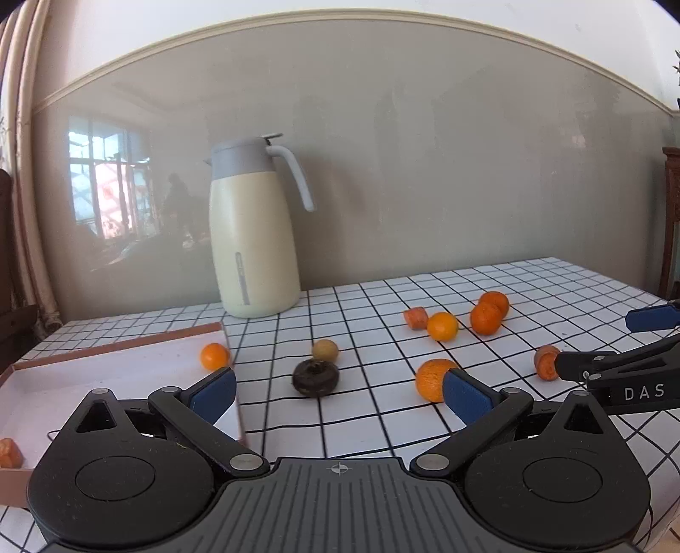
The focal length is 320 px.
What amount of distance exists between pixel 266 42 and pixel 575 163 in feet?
2.60

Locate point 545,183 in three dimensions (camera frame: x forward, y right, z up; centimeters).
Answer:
(62.0, 49.3, 26.5)

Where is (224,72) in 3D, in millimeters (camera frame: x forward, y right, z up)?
(483, -227, 431)

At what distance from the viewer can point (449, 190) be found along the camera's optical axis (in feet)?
1.97

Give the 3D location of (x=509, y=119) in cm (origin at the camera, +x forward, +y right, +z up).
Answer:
(56.9, 38.2, 39.3)

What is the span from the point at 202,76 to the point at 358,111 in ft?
1.06

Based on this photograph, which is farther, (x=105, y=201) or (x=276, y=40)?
(x=105, y=201)

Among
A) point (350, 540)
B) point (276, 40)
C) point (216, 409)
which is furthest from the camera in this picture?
point (276, 40)

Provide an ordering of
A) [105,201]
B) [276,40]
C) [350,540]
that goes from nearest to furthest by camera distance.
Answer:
[350,540] < [276,40] < [105,201]

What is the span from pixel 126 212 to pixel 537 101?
0.97m

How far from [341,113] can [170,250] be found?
1.405 feet

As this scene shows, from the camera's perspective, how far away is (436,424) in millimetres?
229

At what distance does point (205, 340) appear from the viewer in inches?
13.71

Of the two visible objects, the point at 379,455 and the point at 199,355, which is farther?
the point at 199,355

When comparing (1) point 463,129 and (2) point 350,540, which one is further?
(1) point 463,129

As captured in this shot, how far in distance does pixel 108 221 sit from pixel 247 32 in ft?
1.60

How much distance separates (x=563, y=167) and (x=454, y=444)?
84.4cm

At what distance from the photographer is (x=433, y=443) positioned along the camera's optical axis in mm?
210

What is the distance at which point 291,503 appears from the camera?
49 mm

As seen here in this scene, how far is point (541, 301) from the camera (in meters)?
0.42

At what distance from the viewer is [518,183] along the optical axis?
0.61 m

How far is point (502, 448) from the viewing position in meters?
0.06

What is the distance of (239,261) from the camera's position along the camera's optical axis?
0.45m
